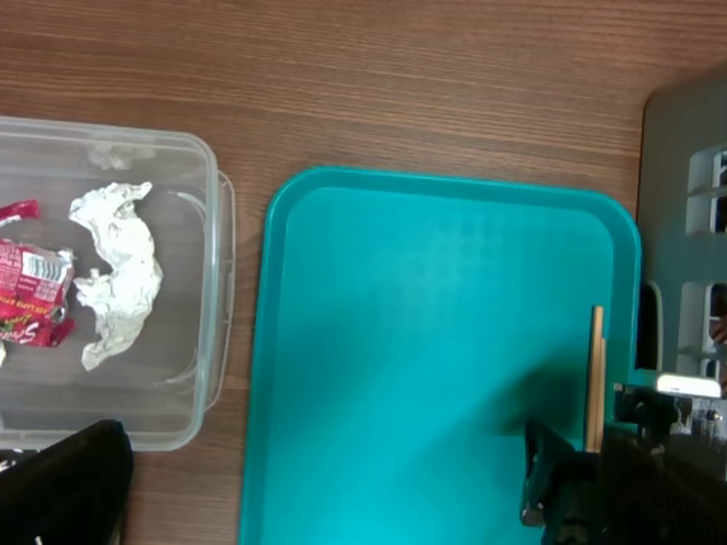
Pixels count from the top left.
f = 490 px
**depth of the spot at pixel (512, 242)
1) 25.3 inches 2) 10.0 inches 3) 15.9 inches**
3

**Depth reading at the spot at pixel (639, 258)?
1) 55.7 inches 2) 29.7 inches 3) 15.8 inches**
3

**The spot at pixel (639, 258) to the spot at pixel (156, 270), how far?
1) 15.0 inches 2) 64.9 inches 3) 31.2 inches**
1

**How far away does the spot at pixel (324, 108) sit from the point where this was shot?
1) 15.7 inches 2) 25.5 inches 3) 41.4 inches 4) 9.7 inches**
1

**How far back from the lens is the spot at pixel (47, 258)?
1) 13.9 inches 2) 7.4 inches 3) 25.9 inches**
1

**i need the depth for the spot at pixel (156, 270)
1) 21.8 inches 2) 14.3 inches 3) 33.3 inches**
2

**Please give distance of the spot at pixel (324, 108) from the spot at pixel (47, 258).
1) 9.3 inches 2) 20.0 inches**
1

**Along the viewing direction, how far away is the spot at pixel (241, 162)?
1) 57.1 inches 2) 15.5 inches 3) 29.7 inches**
2

